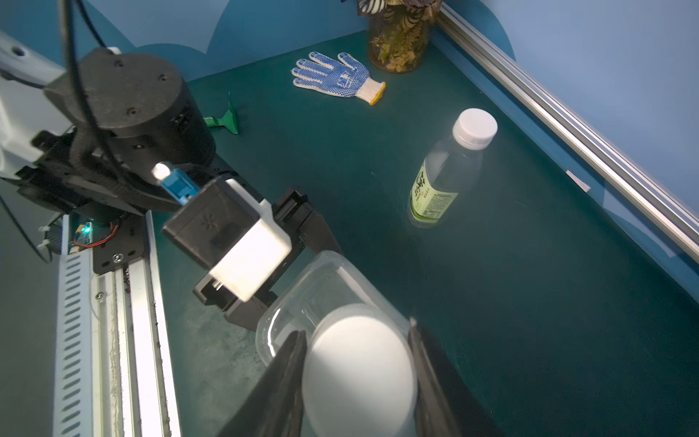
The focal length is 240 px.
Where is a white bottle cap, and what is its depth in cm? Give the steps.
Location: (474, 129)
Opposite edges: (457, 119), (491, 139)
Span in the image = sqrt((491 - 457)^2 + (139 - 119)^2) = 39 px
Actual span ≈ 3.9 cm
Distance = focal length * actual span / span in the image = 240 * 3.9 / 39 = 24.0 cm
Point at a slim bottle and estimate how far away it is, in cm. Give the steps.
Location: (450, 170)
Opposite edges: (429, 152), (473, 185)
Span in the image = sqrt((473 - 429)^2 + (185 - 152)^2) = 55 px
Actual span ≈ 6.8 cm
Distance = focal length * actual span / span in the image = 240 * 6.8 / 55 = 29.7 cm
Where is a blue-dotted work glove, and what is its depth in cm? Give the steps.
Location: (338, 79)
Opposite edges: (296, 63), (385, 85)
Span in the image = sqrt((385 - 296)^2 + (85 - 63)^2) = 92 px
Actual span ≈ 22.4 cm
Distance = focal length * actual span / span in the image = 240 * 22.4 / 92 = 58.4 cm
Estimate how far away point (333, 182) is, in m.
0.457
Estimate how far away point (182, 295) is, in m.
0.362
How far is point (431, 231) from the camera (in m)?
0.418
